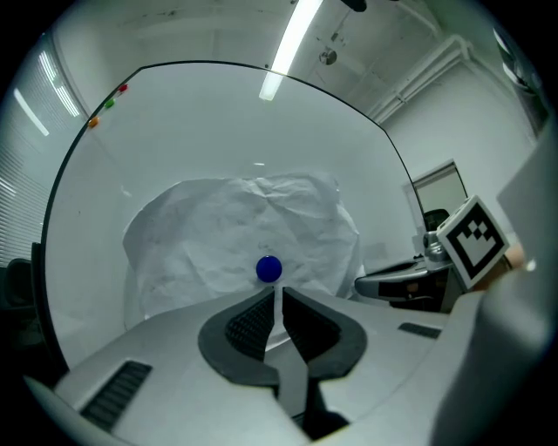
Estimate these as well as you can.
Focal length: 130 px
What's the distance between the point at column 256, row 217 and the point at column 331, row 109?
A. 37.6 in B. 18.3 in
=> B.
What's the distance between the point at column 223, row 274 and the point at column 266, row 254?
A. 0.5 in B. 1.3 in C. 2.0 in D. 0.8 in
=> C.
What's the distance between the point at column 204, row 149 and the point at column 353, row 179?
A. 20.2 in B. 11.0 in
=> B.
So how far away from us is the point at column 223, row 274 in this picture?
A. 7.2 in B. 4.9 in
=> B.
what is distance of the point at column 266, row 254 to the camera
A. 5.8 in B. 2.6 in C. 3.9 in
=> A.
Which is more close to camera, the point at column 382, row 166 or the point at column 204, row 149?
A. the point at column 204, row 149 B. the point at column 382, row 166
=> A.
